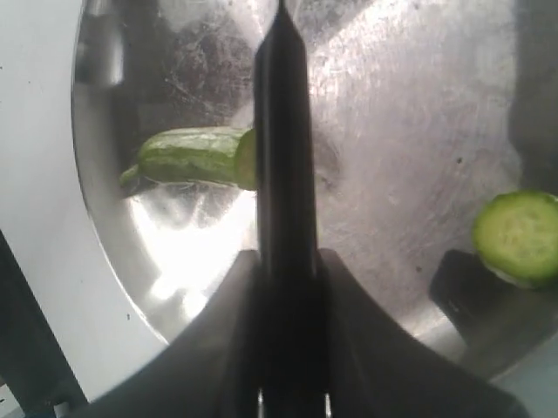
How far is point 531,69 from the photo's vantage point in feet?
0.467

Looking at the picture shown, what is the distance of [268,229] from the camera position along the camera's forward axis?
108mm

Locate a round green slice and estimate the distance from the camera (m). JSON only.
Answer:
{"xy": [519, 236], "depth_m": 0.133}

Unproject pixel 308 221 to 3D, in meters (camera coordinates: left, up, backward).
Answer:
(-0.008, -0.008, -0.109)

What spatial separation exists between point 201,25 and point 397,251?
0.145 m

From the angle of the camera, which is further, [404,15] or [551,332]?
[404,15]

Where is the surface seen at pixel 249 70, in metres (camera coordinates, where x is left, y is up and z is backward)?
(0.013, 0.056, -0.202)

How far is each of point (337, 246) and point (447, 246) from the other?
43mm

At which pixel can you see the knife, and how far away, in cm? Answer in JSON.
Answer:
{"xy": [283, 149], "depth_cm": 11.1}

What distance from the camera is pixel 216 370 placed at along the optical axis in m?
0.073

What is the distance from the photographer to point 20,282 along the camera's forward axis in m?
0.337

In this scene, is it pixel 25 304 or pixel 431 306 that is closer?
pixel 431 306

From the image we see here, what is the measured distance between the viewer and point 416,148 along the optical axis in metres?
0.164

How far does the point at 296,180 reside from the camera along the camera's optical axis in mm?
110

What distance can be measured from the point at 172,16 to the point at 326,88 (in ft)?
0.334

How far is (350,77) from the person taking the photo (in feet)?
0.583

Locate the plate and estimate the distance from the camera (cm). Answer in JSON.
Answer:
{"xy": [392, 113], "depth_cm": 16.8}

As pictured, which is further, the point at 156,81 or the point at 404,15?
the point at 156,81

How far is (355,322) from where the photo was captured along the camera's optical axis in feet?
0.282
